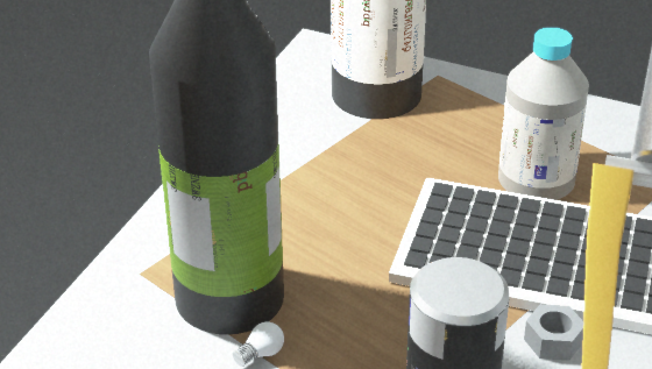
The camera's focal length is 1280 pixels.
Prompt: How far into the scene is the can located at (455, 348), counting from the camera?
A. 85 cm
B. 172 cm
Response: A

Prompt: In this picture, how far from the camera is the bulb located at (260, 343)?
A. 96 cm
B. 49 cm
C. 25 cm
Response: A

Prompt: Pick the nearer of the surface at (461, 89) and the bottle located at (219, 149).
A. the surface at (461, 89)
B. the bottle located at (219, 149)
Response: B

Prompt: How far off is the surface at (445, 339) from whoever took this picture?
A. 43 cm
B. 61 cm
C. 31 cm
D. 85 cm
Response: D

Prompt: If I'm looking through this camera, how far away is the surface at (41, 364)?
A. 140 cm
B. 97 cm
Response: B

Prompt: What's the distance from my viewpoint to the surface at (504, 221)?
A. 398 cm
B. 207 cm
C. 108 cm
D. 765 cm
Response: C

